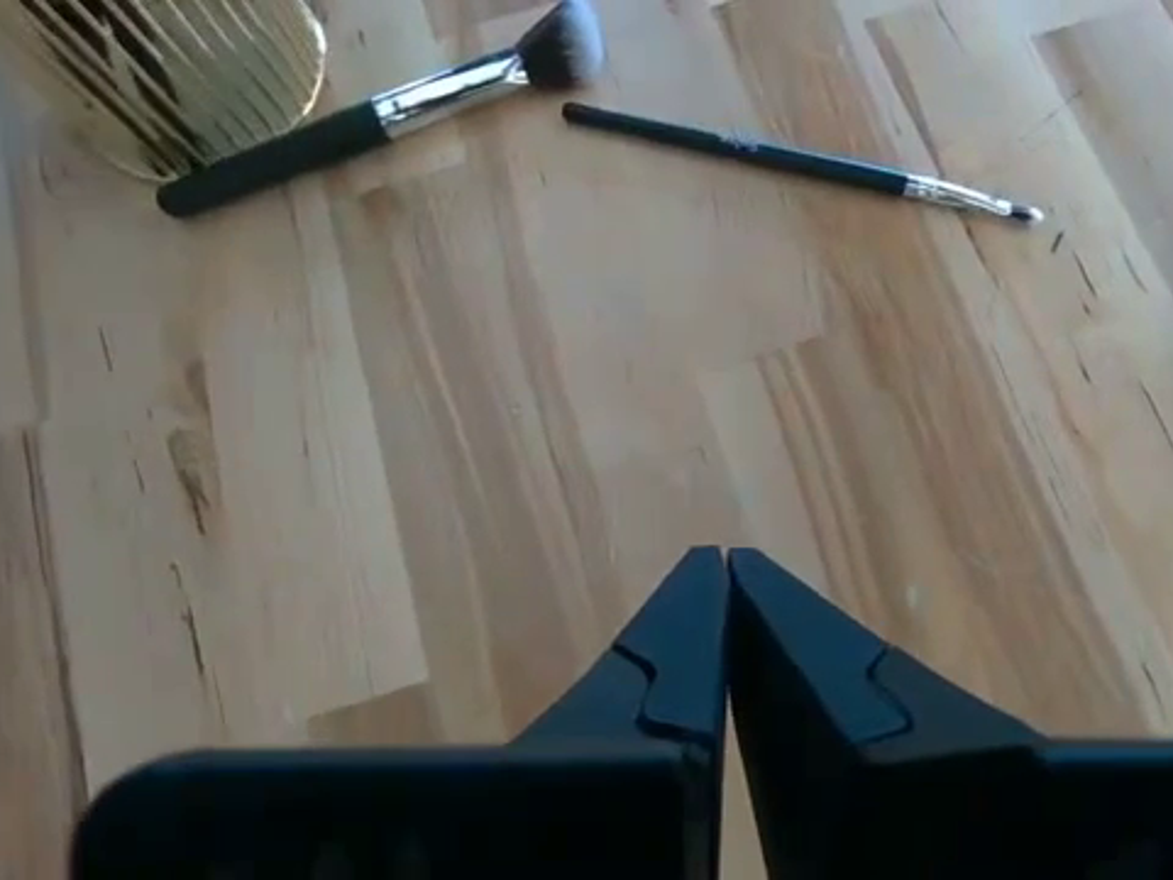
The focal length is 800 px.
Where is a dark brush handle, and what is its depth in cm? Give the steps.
Location: (348, 133)
Opposite edges: (159, 206), (378, 121)
Apparent span = √((378 - 159)² + (206 - 121)²) = 235 px
Physical span ≈ 6.9 cm
Distance = focal length · physical span / apparent span = 800 · 6.9 / 235 = 23.5 cm
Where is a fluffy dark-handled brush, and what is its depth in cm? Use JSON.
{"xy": [555, 57], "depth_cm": 23.9}
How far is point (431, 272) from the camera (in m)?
0.230
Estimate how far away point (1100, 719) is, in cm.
19.0
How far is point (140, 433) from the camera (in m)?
0.220
